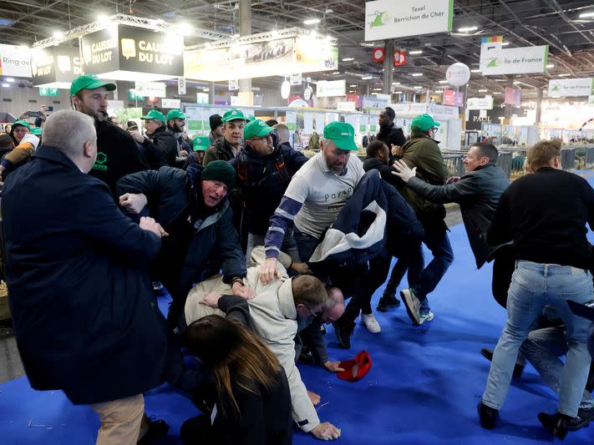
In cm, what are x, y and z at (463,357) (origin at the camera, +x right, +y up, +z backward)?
(139, -113, -373)

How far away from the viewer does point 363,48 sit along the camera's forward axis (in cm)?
2510

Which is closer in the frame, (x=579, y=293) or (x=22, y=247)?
(x=22, y=247)

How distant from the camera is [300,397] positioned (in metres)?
2.51

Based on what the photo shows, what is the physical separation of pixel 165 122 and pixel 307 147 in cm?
565

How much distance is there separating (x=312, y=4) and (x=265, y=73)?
7396 millimetres

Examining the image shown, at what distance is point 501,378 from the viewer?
110 inches

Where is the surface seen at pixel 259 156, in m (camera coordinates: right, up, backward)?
(-0.29, 0.51, -3.47)

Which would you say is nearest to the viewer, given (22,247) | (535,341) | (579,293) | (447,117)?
(22,247)

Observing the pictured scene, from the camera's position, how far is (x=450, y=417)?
2.94 m

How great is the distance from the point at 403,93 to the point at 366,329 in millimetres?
35476

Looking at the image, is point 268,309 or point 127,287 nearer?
point 127,287

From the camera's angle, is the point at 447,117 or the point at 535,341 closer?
the point at 535,341

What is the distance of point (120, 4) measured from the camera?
1641 cm

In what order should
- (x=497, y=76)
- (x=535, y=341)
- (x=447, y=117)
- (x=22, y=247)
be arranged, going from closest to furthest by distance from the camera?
(x=22, y=247) < (x=535, y=341) < (x=447, y=117) < (x=497, y=76)

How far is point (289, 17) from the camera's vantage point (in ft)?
65.6

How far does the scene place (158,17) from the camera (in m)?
18.9

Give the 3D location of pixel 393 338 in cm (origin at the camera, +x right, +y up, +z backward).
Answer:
(88, -106, -406)

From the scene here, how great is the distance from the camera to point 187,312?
2.88 metres

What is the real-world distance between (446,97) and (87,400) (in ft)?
85.1

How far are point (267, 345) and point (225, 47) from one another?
12.7 meters

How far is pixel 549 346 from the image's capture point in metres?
3.02

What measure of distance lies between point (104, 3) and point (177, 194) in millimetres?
17838
